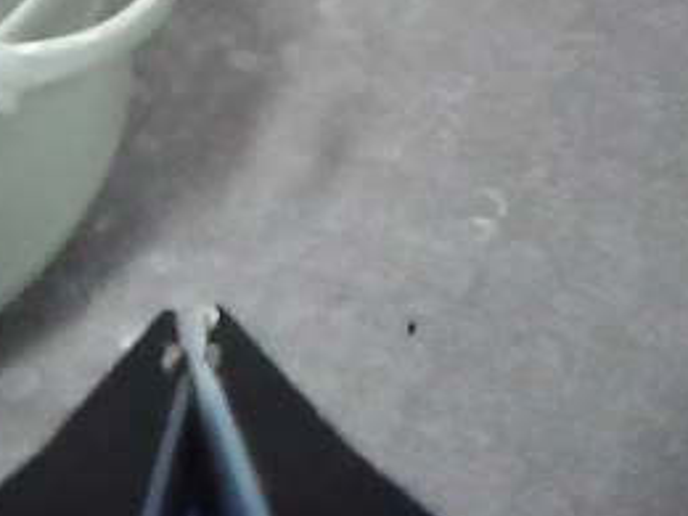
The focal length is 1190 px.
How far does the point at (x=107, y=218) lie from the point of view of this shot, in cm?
Close to 40.2 cm.
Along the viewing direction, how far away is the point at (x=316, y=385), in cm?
Close to 36.9 cm.
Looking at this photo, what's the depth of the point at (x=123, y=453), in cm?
I'd say 9.6 cm.
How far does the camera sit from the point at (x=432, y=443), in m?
It's about 0.359 m away.
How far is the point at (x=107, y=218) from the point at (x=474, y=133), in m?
Just about 0.133 m.
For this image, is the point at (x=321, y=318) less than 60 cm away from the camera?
Yes
